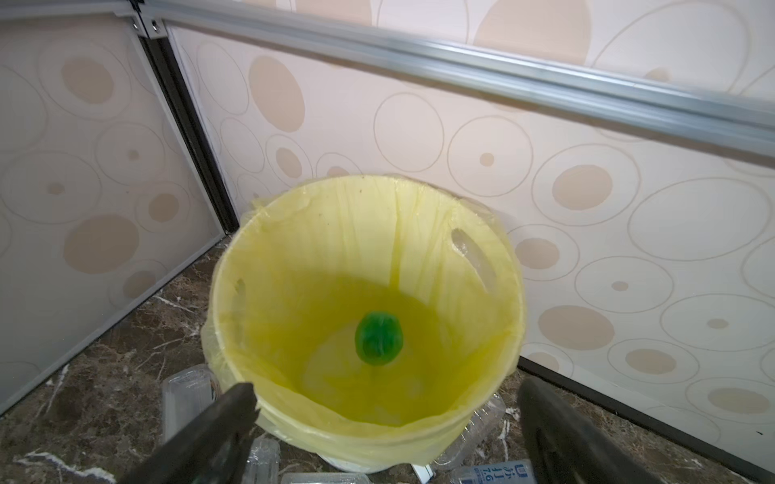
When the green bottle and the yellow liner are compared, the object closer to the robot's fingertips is the yellow liner.
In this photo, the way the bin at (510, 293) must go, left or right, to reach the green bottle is left.
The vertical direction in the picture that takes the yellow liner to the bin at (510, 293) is down.
